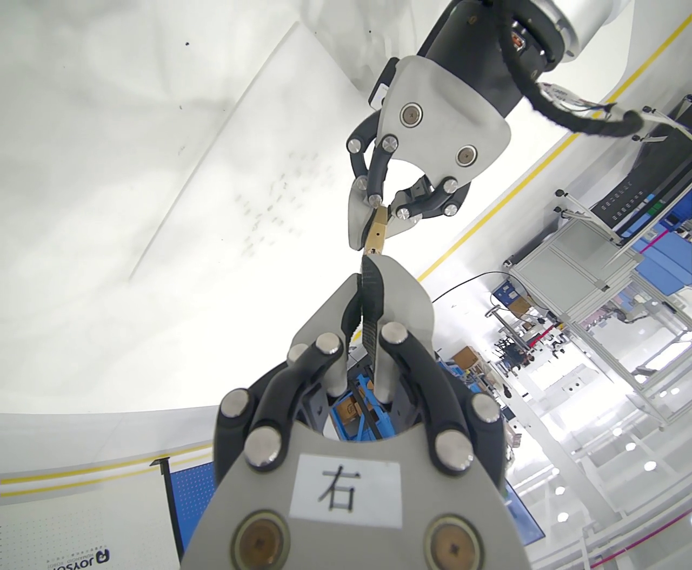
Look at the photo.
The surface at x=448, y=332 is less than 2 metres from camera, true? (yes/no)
no
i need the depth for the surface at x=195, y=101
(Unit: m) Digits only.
0.19
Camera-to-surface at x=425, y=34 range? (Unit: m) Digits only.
0.23
